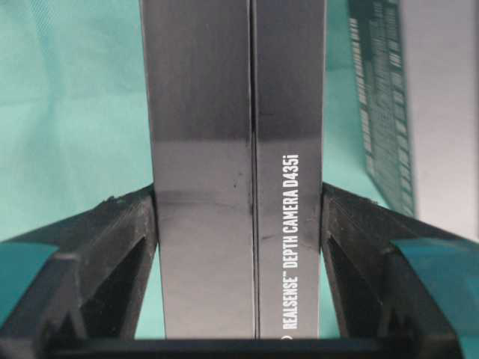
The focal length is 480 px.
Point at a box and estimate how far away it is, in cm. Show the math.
Location: (236, 187)
Opposite edges: (153, 169), (322, 169)
Size in the image = 322 - 153 = 169 px
True size: about 5.1 cm
Depth = focal length * true size / size in the image = 480 * 5.1 / 169 = 14.5 cm
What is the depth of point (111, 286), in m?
0.129
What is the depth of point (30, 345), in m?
0.075
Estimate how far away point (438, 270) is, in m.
0.091
